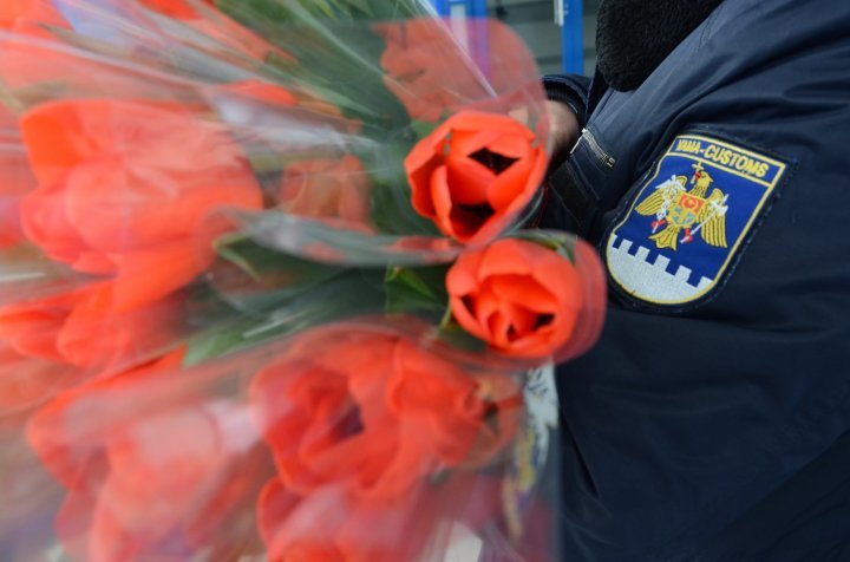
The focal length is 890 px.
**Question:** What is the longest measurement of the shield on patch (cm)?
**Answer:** Roughly 9.0 centimeters.

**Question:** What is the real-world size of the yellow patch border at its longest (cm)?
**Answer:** It's about 9.0 centimeters long.

